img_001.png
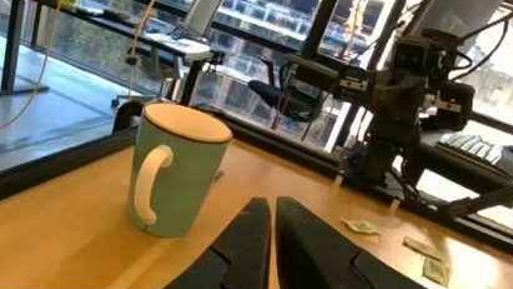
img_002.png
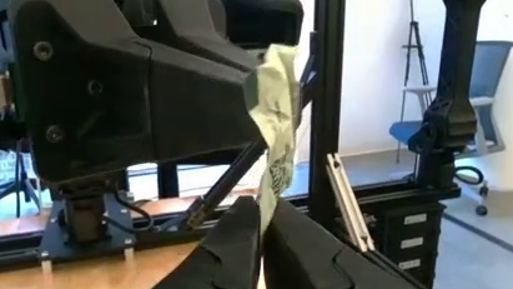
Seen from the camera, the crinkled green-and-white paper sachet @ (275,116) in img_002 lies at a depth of 0.1 meters.
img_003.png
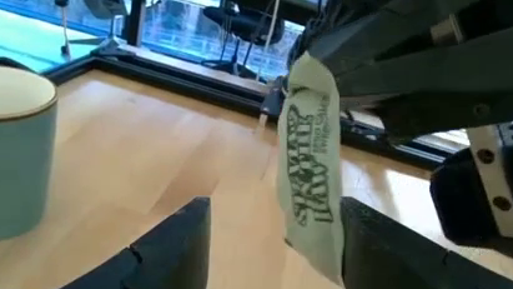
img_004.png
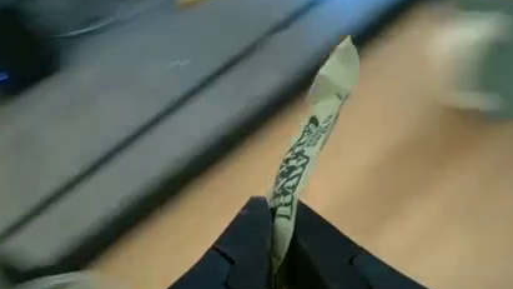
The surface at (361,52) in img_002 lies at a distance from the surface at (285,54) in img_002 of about 3.5 meters.
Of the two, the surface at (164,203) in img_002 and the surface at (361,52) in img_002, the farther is the surface at (361,52) in img_002.
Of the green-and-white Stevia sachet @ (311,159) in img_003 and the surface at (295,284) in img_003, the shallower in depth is the green-and-white Stevia sachet @ (311,159) in img_003.
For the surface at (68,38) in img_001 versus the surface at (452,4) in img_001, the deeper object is the surface at (68,38) in img_001.
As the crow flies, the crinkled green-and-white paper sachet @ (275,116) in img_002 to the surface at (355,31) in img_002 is 3.4 meters.
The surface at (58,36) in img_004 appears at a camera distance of 2.4 meters.
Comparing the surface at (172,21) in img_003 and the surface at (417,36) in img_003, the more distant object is the surface at (172,21) in img_003.
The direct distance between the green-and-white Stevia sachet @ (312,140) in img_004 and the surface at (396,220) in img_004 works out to 0.2 meters.
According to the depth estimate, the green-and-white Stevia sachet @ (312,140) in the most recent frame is 0.1 meters from the camera.
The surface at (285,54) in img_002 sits 0.1 meters from the camera.
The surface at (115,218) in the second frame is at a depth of 0.6 meters.
